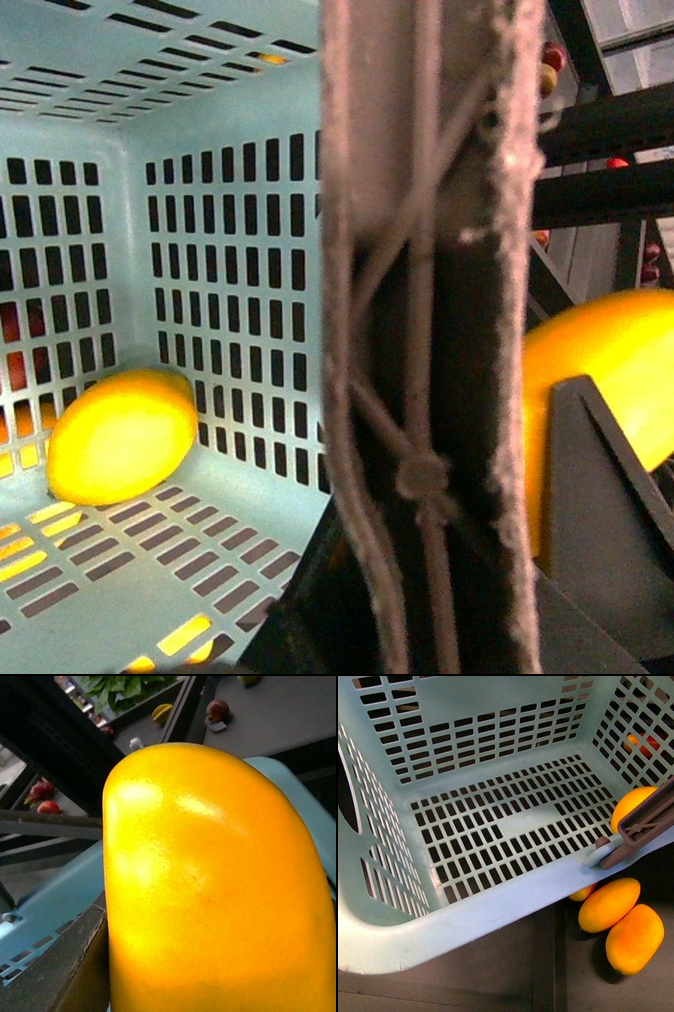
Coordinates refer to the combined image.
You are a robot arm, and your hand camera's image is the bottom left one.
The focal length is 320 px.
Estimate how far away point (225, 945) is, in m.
0.06
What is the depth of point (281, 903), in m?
0.07
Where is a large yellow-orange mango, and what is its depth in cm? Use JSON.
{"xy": [205, 868], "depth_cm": 6.6}
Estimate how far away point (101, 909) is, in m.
0.08
